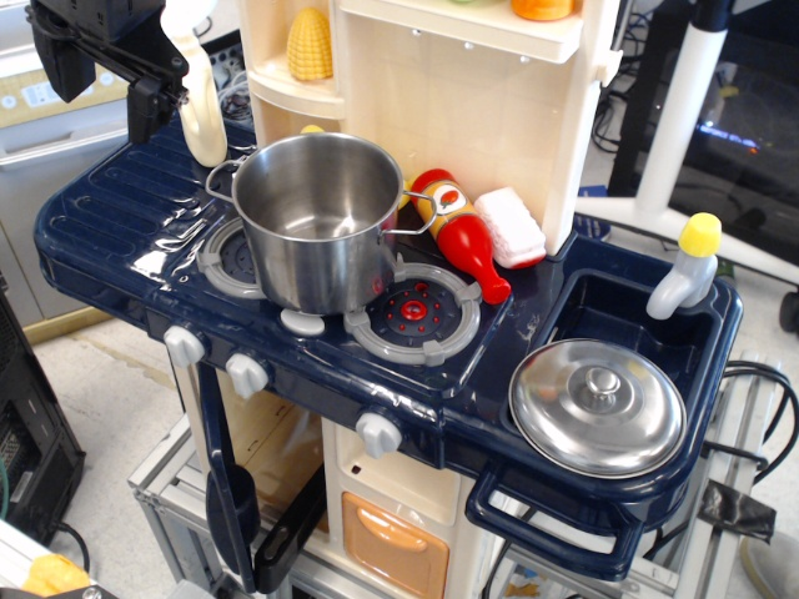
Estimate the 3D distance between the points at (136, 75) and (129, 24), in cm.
2.6
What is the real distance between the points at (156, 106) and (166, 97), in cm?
1.0
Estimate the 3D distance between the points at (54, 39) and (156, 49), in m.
0.062
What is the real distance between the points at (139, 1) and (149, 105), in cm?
5.1
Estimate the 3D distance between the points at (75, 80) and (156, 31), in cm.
7.8
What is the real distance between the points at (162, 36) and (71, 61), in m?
0.071
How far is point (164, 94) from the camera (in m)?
0.405
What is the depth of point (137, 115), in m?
0.415
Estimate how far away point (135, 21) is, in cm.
39.4
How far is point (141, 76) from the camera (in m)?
0.400
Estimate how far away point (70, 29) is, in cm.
40.9
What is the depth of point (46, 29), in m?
0.404
